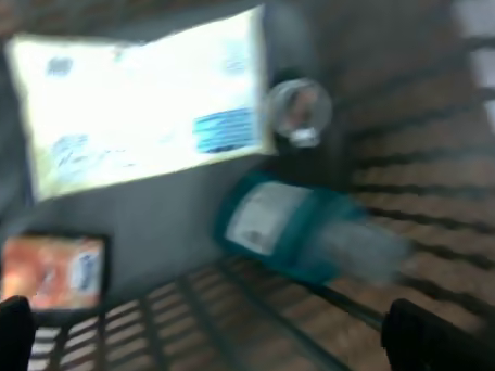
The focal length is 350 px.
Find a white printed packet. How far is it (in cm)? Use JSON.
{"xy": [140, 112], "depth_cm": 30.7}
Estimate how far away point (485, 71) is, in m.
0.23
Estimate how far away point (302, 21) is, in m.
0.35
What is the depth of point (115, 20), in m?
0.30
